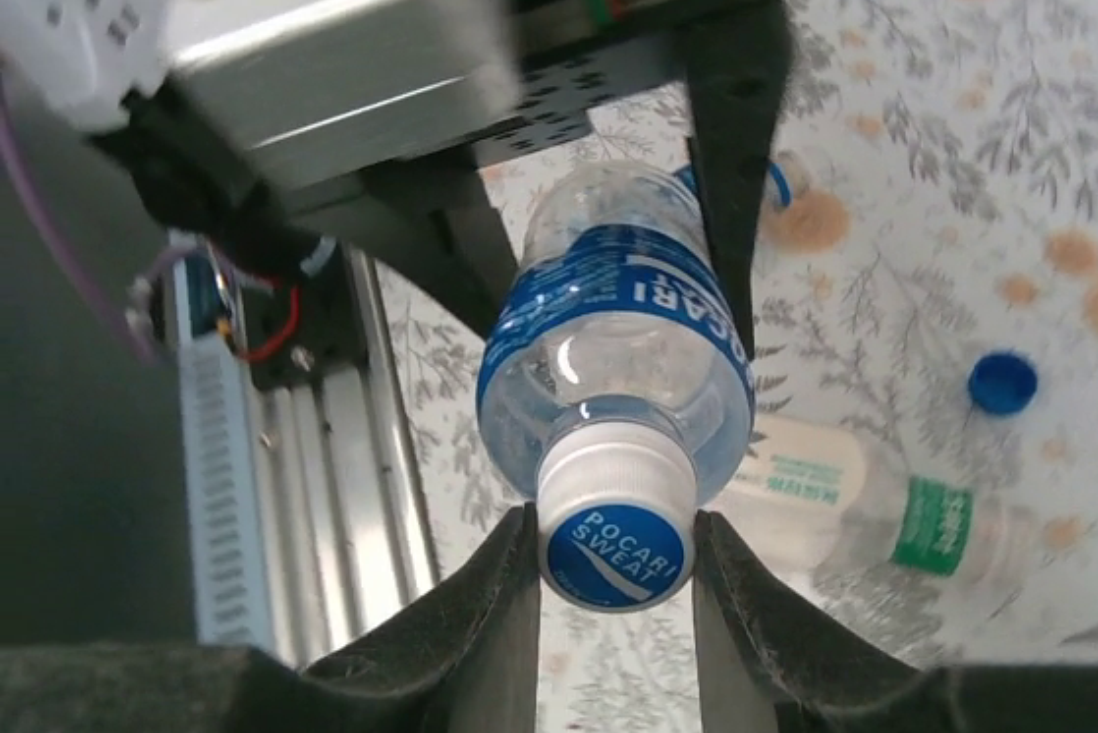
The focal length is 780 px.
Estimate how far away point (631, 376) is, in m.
0.158
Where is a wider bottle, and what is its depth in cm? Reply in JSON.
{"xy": [617, 386], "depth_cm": 15.8}
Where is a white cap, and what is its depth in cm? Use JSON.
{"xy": [617, 488], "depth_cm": 13.2}
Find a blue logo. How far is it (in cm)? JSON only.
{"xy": [613, 557], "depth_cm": 11.6}
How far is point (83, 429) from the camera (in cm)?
47.6
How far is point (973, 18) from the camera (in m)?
0.487
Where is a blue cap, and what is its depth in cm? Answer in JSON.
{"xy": [1002, 380], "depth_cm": 38.3}
